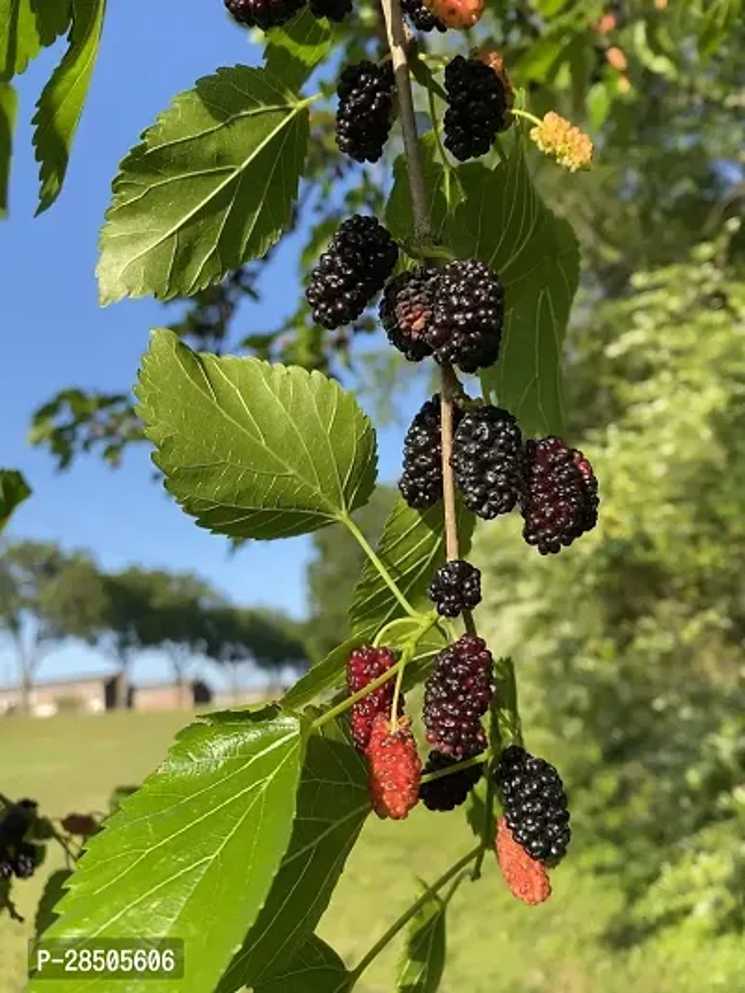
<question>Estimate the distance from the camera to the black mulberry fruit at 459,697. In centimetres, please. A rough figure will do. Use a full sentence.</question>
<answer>The estimated depth of the black mulberry fruit at 459,697 from the camera is 31 cm.</answer>
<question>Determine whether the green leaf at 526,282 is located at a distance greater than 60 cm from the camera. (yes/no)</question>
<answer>No</answer>
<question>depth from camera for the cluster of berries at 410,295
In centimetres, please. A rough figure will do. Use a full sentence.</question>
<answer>Along the camera's viewing axis, the cluster of berries at 410,295 is 32 cm out.</answer>
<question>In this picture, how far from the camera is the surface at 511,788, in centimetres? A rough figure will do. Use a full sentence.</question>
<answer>The range from the camera to the surface at 511,788 is 32 cm.</answer>
